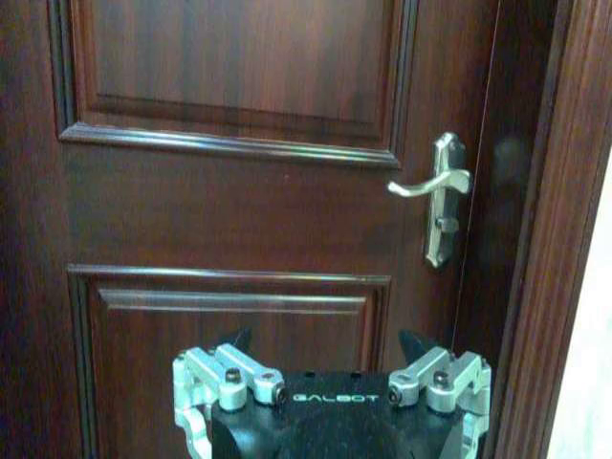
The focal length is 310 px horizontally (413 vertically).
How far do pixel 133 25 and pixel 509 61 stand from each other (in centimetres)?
48.9

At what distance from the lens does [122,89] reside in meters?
0.401

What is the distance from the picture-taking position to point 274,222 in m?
0.456

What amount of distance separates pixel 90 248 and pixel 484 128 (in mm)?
576

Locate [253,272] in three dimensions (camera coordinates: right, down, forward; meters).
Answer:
(-0.084, 0.043, 0.466)

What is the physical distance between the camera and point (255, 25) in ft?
1.336

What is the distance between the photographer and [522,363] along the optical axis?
40.2 centimetres

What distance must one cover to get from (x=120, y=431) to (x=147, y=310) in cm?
16.3

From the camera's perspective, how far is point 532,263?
383 mm

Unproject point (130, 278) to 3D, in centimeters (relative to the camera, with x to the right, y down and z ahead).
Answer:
(-25.8, 4.9, 44.5)

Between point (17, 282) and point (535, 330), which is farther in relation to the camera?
point (17, 282)

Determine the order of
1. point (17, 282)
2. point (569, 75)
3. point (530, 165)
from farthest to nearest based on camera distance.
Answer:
point (17, 282) > point (530, 165) > point (569, 75)

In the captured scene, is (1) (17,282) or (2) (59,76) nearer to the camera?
(2) (59,76)

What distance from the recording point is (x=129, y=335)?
0.460 metres

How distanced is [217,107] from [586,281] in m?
0.528

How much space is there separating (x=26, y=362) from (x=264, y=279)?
351 mm

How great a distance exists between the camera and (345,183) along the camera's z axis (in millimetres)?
459

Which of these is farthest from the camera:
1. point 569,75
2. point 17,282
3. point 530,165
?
point 17,282

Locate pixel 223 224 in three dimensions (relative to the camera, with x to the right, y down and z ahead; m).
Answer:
(-0.125, -0.010, 0.447)

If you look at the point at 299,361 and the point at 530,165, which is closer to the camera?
the point at 530,165

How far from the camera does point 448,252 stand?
48.6 centimetres

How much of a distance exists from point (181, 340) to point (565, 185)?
0.532 m

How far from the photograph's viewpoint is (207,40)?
1.322ft
